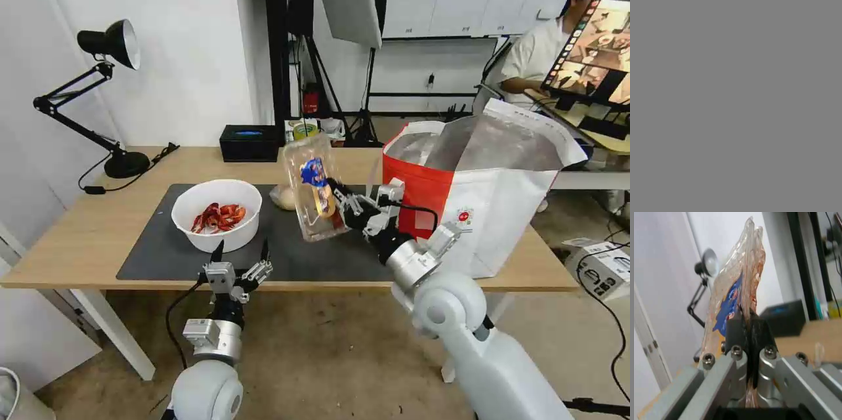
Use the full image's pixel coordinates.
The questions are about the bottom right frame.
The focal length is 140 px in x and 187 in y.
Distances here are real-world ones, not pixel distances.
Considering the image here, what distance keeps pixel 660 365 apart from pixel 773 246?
933mm

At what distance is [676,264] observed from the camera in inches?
47.28

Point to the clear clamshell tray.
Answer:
(736, 290)

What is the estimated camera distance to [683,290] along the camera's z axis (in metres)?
1.253

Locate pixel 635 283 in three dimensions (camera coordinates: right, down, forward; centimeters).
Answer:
(-69.1, -16.6, 91.8)

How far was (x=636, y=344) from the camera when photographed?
0.885 metres

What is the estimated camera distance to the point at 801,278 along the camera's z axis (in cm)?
80.4

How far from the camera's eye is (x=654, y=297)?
103.0cm

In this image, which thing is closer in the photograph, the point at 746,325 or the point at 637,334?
the point at 746,325

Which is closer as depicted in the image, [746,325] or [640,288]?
[746,325]

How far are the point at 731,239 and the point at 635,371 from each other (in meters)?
0.929

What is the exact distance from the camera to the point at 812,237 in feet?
3.766

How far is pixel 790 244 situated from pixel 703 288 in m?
0.589

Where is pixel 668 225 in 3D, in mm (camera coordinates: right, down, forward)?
(-565, -549, 1114)

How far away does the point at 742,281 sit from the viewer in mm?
147

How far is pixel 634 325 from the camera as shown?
86.0 centimetres

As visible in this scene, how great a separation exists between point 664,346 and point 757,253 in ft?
3.510

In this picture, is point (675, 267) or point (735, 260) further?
point (675, 267)
